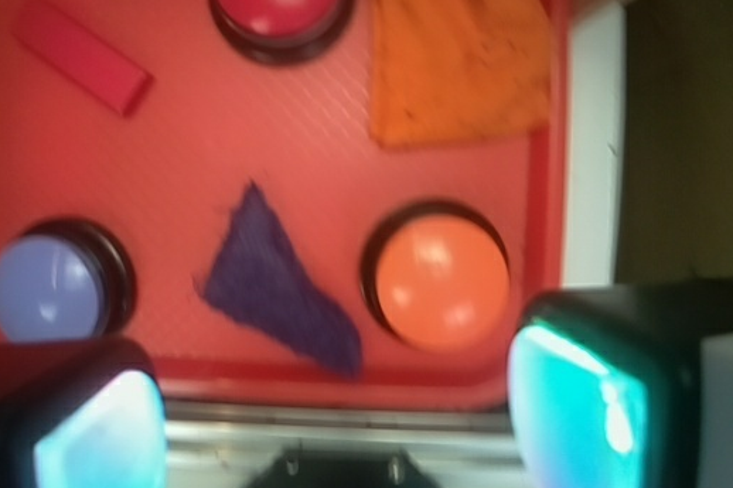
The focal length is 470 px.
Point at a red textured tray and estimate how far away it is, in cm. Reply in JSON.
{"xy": [13, 149], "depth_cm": 27.8}
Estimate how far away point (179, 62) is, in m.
0.272
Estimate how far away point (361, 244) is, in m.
0.272
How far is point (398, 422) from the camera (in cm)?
26.9
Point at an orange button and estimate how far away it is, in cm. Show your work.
Pixel: (440, 285)
Edges: (442, 214), (442, 350)
Apparent size = 350 - 214 = 136 px
Actual size ≈ 7.2 cm
Distance = focal length × actual size / apparent size = 470 × 7.2 / 136 = 24.9 cm
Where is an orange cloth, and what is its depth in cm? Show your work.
Pixel: (463, 30)
Edges: (374, 45), (549, 45)
Apparent size = 549 - 374 = 175 px
Actual size ≈ 9.5 cm
Distance = focal length × actual size / apparent size = 470 × 9.5 / 175 = 25.5 cm
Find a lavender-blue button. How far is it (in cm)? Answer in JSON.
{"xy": [48, 297], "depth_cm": 24.8}
